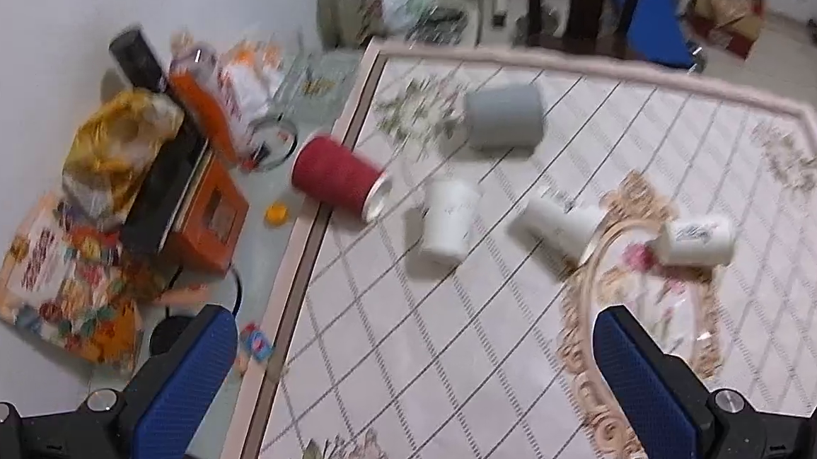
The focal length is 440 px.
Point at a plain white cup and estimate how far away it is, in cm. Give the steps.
Location: (450, 201)
Edge pixels: (440, 260), (456, 178)
Apparent size = √((456 - 440)² + (260 - 178)²) = 84 px
Actual size ≈ 9.9 cm
Depth = focal length · actual size / apparent size = 440 · 9.9 / 84 = 51.9 cm
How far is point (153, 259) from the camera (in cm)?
52.4
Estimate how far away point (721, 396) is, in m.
0.069
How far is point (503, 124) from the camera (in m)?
0.562
